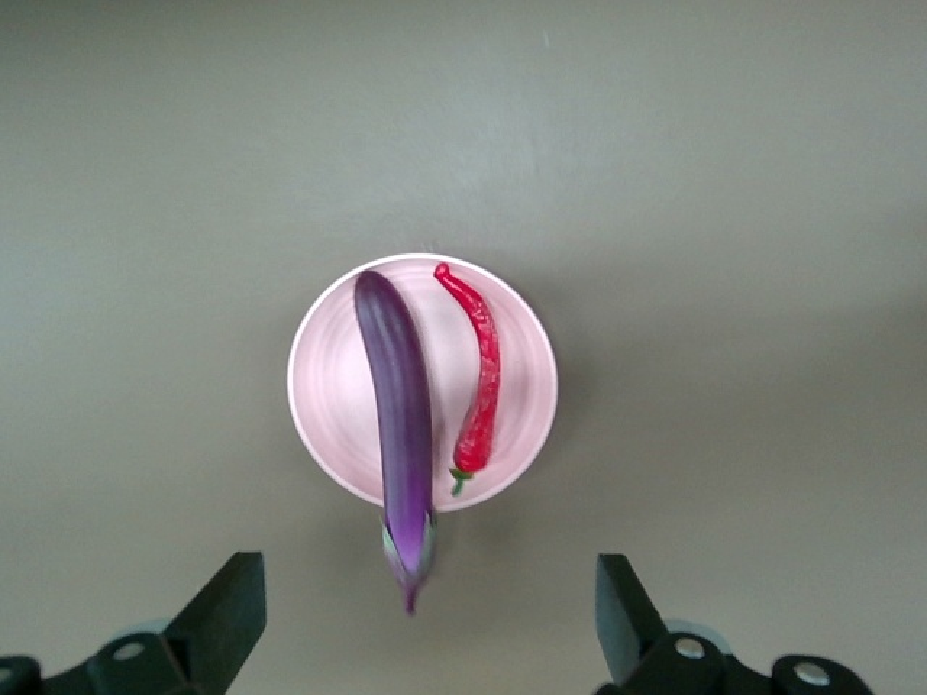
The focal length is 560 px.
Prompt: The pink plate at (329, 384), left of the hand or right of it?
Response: left

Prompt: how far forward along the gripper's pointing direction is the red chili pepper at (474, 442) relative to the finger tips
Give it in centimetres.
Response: 26.0 centimetres

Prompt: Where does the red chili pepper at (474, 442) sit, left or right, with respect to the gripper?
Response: right

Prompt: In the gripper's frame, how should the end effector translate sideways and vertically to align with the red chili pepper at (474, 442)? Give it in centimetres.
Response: right 1.5 centimetres, then down 2.8 centimetres

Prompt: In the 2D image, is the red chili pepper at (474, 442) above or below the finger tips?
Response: above

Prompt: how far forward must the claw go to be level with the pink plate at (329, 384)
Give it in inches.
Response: 10.5 inches

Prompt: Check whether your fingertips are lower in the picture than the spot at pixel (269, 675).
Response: no

